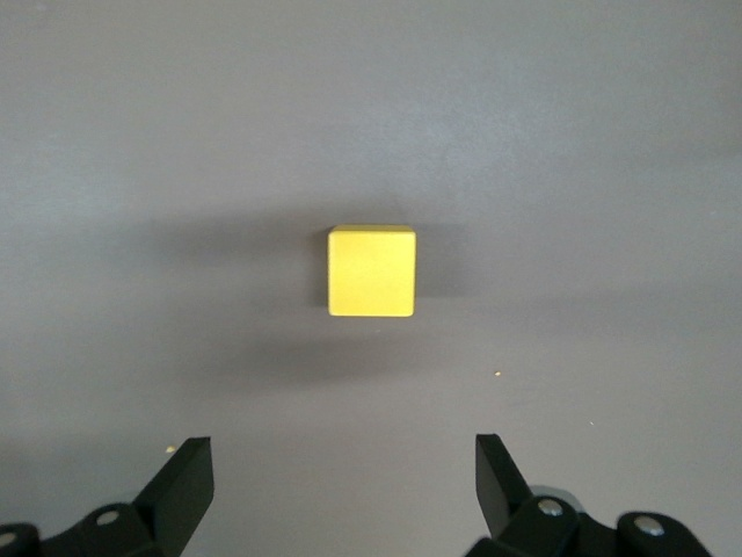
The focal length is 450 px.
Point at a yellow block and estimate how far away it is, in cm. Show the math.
Pixel: (369, 255)
Edge pixels: (372, 225), (372, 316)
Span in pixels = 316 − 225 = 91 px
Real span ≈ 5.2 cm
Depth = focal length × real span / span in pixels = 450 × 5.2 / 91 = 25.7 cm
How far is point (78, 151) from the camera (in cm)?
28.8
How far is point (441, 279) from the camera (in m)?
0.304
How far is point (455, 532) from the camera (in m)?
0.344
